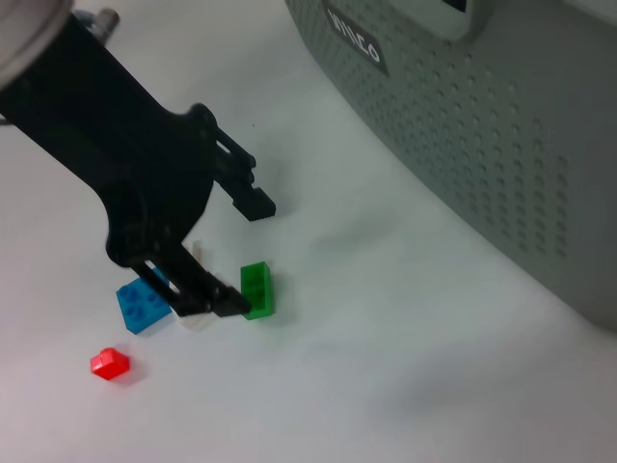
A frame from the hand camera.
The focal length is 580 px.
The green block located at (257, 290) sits 33.6 cm from the camera.
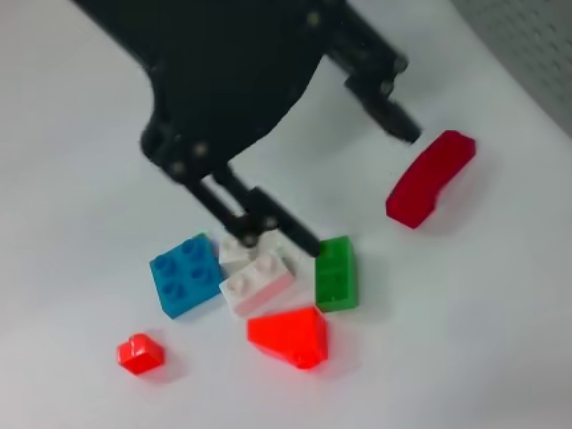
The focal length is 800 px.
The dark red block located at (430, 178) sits 35.4 cm from the camera.
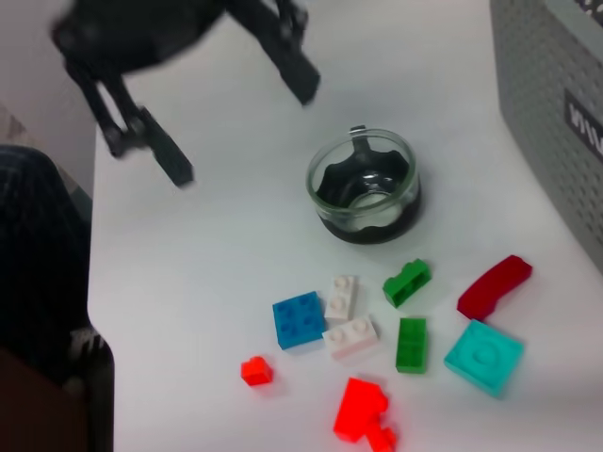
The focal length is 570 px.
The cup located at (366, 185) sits 42.0 cm from the camera.
